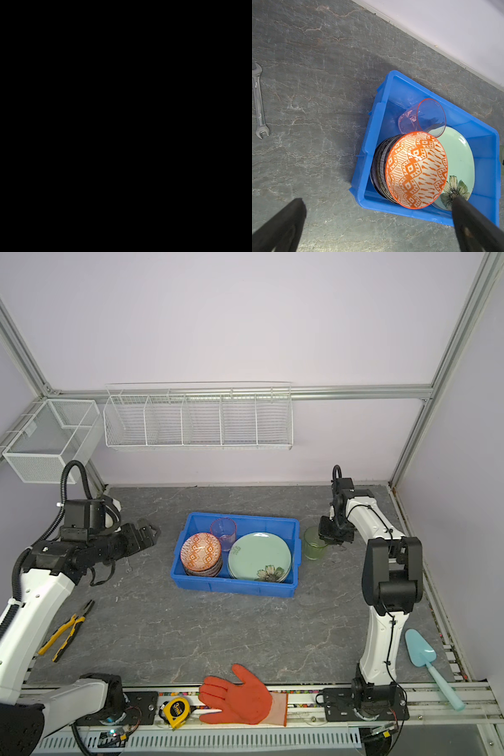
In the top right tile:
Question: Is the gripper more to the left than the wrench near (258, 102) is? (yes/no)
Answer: No.

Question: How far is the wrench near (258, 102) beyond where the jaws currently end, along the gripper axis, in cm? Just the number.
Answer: 20.9

